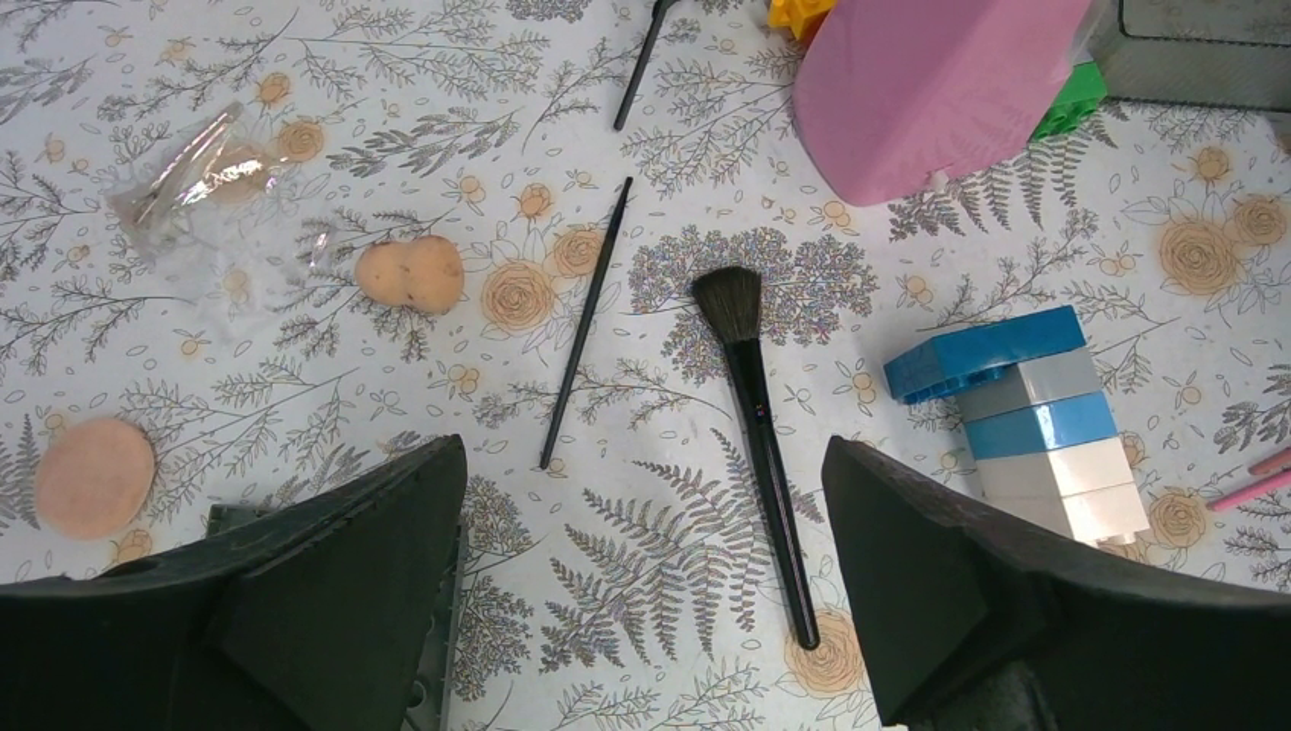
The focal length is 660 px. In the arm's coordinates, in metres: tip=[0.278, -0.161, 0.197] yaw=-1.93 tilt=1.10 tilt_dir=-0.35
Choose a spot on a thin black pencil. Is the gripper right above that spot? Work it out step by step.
Thin black pencil: at (620, 206)
Where the gripper would land: (647, 494)
Gap right in the picture ≈ -0.015 m
Gap up in the picture ≈ 0.154 m
Picture right, in the arm's axes = (cos(yaw), sin(yaw)) = (cos(-1.93), sin(-1.93)) = (-0.352, -0.936)
Picture up, in the arm's axes = (-sin(yaw), cos(yaw)) = (0.936, -0.352)
Move = gap right * picture right + gap up * picture up = -0.015 * (-0.352, -0.936) + 0.154 * (0.936, -0.352) = (0.149, -0.040) m
Goal = tip + move = (0.278, -0.161) + (0.149, -0.040) = (0.427, -0.201) m
Distance to move = sqrt(0.149^2 + (-0.040)^2) = 0.154 m
Lined up (within 0.02 m)? 0.154 >= 0.02, so no
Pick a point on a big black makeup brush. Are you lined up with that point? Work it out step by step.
Big black makeup brush: at (723, 290)
Where the gripper would land: (647, 494)
Gap right in the picture ≈ 0.038 m
Gap up in the picture ≈ 0.102 m
Picture right, in the arm's axes = (cos(yaw), sin(yaw)) = (cos(-1.93), sin(-1.93)) = (-0.352, -0.936)
Picture up, in the arm's axes = (-sin(yaw), cos(yaw)) = (0.936, -0.352)
Move = gap right * picture right + gap up * picture up = 0.038 * (-0.352, -0.936) + 0.102 * (0.936, -0.352) = (0.082, -0.071) m
Goal = tip + move = (0.278, -0.161) + (0.082, -0.071) = (0.360, -0.232) m
Distance to move = sqrt(0.082^2 + (-0.071)^2) = 0.108 m
Lined up (within 0.02 m)? 0.108 >= 0.02, so no
